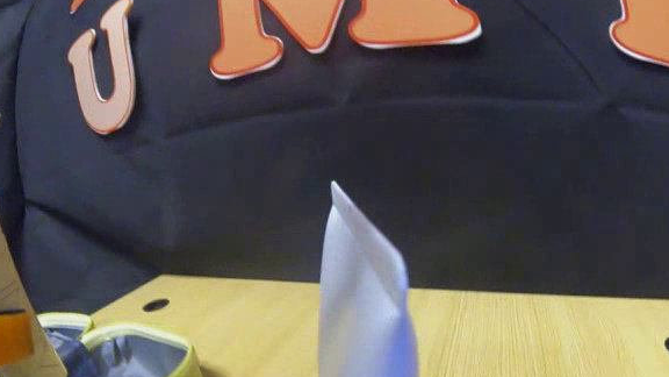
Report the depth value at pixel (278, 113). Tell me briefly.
Close to 47.7 cm.

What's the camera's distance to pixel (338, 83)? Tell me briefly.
About 43.4 cm from the camera.

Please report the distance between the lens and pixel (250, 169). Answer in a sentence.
Pixel (250, 169) sits about 52.6 cm away.

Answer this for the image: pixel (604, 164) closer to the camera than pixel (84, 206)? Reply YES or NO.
YES

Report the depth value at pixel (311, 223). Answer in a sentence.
Its depth is about 52.8 cm.

